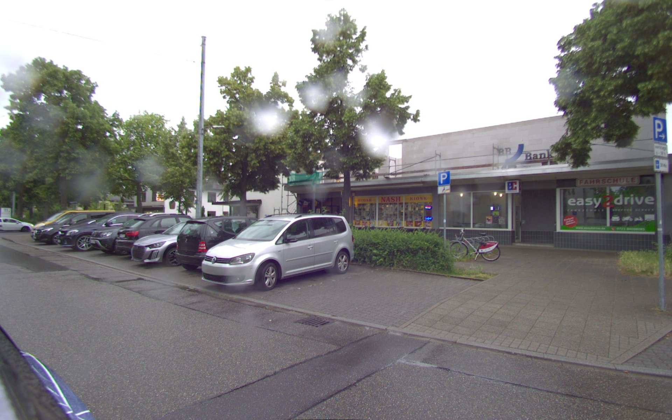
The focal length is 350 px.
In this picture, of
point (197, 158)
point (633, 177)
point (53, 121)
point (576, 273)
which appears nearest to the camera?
point (576, 273)

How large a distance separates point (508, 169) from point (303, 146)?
10.1m

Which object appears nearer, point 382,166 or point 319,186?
point 382,166

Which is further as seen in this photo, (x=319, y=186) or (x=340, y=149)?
(x=319, y=186)

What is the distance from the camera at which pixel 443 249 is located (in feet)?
33.4

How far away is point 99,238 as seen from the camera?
1427 centimetres

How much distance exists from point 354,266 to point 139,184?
3140 centimetres

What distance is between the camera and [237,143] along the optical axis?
2403 centimetres

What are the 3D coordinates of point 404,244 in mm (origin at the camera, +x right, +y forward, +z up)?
(2206, 10433, -1041)

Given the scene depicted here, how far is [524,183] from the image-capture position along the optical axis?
709 inches

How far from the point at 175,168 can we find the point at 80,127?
9625 millimetres

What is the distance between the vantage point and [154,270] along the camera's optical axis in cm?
1076

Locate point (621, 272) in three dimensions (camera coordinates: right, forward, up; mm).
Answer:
(8115, 9739, -1715)

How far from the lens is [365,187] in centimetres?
2288

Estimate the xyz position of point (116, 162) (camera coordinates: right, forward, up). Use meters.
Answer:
(-18.21, 29.62, 3.81)

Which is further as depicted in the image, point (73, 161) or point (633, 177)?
point (73, 161)

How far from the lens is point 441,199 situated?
2105 centimetres

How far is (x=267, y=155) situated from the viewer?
2401cm

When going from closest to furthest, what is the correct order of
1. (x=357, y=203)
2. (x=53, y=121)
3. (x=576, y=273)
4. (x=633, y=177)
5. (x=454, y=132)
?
(x=576, y=273) < (x=633, y=177) < (x=454, y=132) < (x=357, y=203) < (x=53, y=121)

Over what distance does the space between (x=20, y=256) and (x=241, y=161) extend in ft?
40.0

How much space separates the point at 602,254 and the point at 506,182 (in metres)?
5.10

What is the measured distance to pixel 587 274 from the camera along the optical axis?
9.23 m

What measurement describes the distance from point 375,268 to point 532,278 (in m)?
4.16
